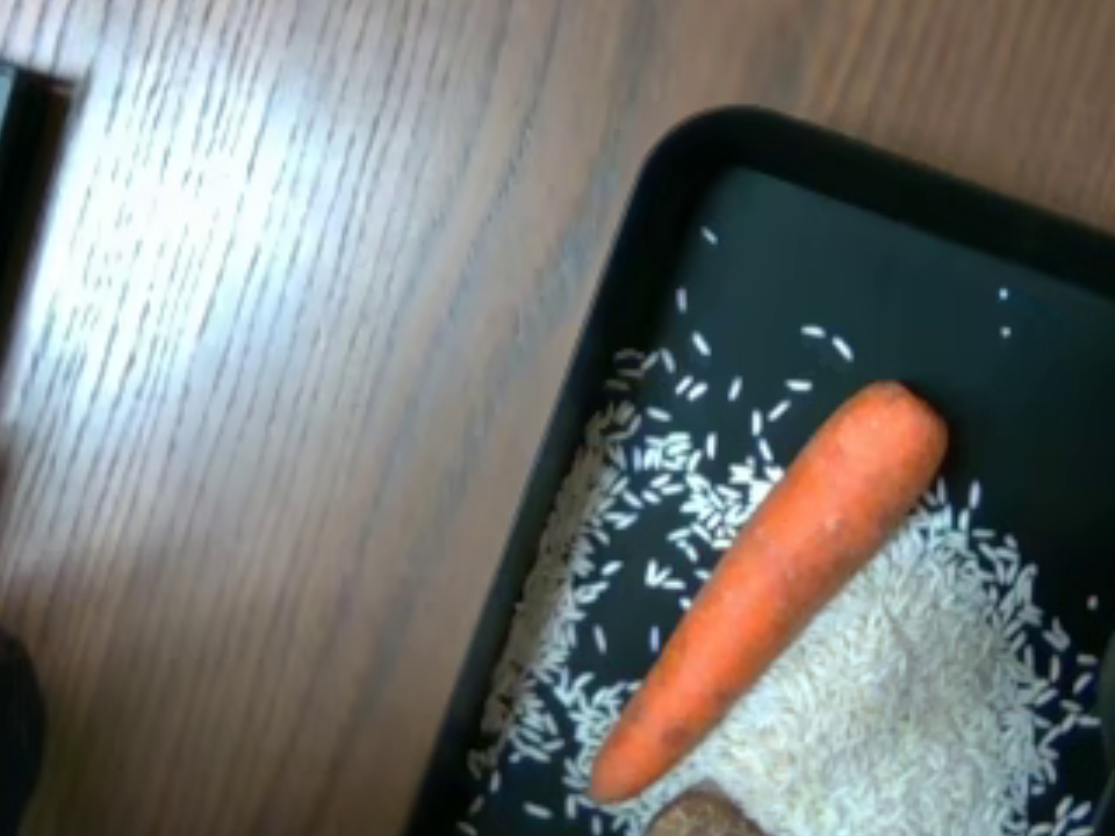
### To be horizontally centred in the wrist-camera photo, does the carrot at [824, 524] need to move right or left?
left

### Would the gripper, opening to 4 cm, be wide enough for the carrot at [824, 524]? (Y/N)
Y

